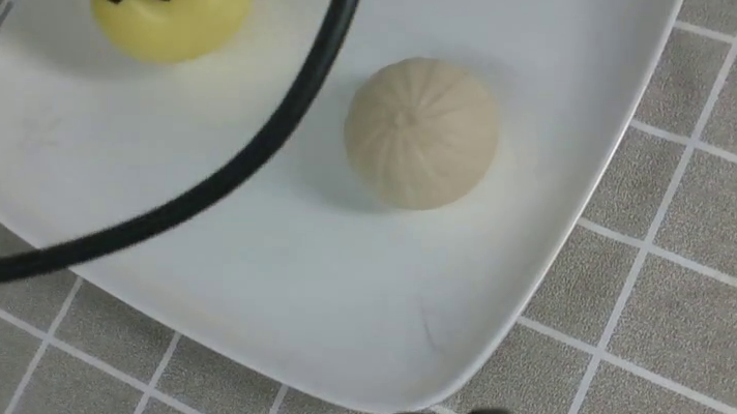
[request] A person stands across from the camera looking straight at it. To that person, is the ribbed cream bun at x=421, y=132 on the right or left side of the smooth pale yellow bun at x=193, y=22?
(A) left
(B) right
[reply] (A)
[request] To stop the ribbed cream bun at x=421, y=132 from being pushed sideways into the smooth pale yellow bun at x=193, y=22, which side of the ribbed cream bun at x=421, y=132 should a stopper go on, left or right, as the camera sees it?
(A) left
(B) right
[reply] (A)
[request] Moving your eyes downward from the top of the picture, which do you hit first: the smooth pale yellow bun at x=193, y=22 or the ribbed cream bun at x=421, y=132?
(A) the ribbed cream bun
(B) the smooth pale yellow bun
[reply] (B)
